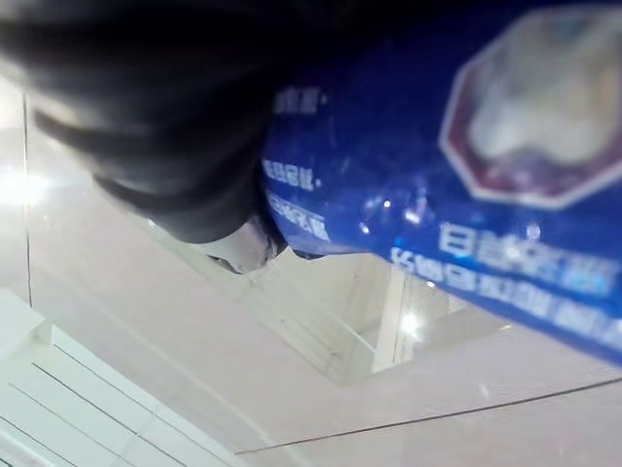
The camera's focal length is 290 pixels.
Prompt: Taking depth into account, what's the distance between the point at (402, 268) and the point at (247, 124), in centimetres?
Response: Just about 4.6 cm.

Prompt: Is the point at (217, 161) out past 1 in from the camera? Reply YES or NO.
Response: YES

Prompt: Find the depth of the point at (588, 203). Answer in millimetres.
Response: I'd estimate 36 mm.

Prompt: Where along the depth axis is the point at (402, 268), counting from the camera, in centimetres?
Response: It's 5.7 cm away.

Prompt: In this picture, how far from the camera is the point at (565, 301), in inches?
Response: Roughly 1.5 in.

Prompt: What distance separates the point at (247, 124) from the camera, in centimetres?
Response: Maybe 6.6 cm.

